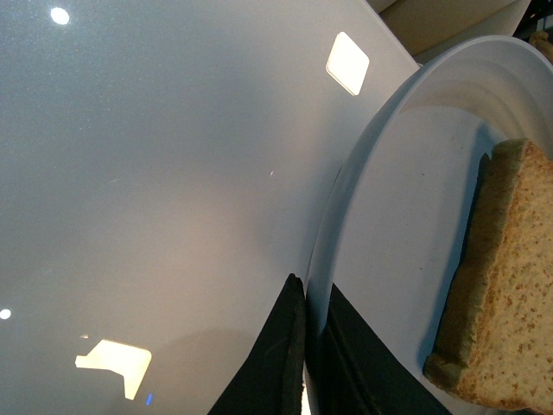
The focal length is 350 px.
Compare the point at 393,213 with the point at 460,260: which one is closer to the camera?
The point at 393,213
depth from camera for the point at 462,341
136 mm
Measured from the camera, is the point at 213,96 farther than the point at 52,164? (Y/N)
Y
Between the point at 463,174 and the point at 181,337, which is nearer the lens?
The point at 463,174
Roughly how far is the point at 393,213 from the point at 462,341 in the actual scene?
59 mm
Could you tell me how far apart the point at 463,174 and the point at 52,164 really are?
325 mm
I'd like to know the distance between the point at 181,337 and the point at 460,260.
296 mm
